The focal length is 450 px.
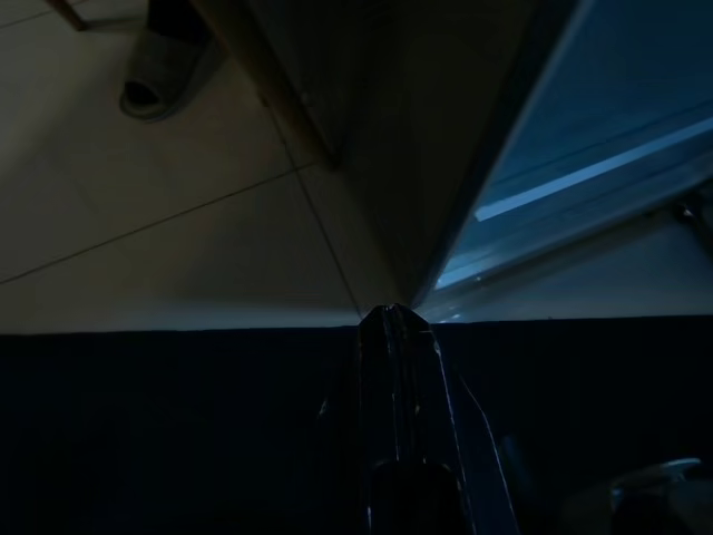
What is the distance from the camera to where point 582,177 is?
0.451 m

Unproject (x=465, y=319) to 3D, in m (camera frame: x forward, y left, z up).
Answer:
(0.698, -0.166, -0.077)

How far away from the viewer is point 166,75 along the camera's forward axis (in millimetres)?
822

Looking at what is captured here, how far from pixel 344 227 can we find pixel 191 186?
0.959 feet

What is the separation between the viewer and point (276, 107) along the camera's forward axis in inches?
23.75

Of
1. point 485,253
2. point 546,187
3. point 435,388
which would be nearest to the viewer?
point 435,388

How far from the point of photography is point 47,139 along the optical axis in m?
0.842

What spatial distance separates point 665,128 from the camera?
47.2cm

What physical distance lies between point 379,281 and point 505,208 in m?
0.315

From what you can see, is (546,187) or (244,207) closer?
(546,187)

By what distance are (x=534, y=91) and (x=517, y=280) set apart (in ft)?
1.703

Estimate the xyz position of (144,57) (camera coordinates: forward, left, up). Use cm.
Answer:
(81.3, 38.5, 38.4)

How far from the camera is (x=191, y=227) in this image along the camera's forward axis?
789 mm

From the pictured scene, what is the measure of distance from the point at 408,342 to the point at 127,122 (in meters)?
0.931

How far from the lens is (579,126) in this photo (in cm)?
50.6

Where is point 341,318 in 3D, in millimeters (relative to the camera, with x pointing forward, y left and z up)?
(713, 25, -77)

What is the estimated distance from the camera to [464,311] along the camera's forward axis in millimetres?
702

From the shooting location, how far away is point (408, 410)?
0.234 feet

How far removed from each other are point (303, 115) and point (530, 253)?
38.7cm

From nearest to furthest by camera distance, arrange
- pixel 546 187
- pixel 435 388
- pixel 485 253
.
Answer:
1. pixel 435 388
2. pixel 546 187
3. pixel 485 253

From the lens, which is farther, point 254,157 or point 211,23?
point 254,157

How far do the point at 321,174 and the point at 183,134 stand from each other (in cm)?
27.7
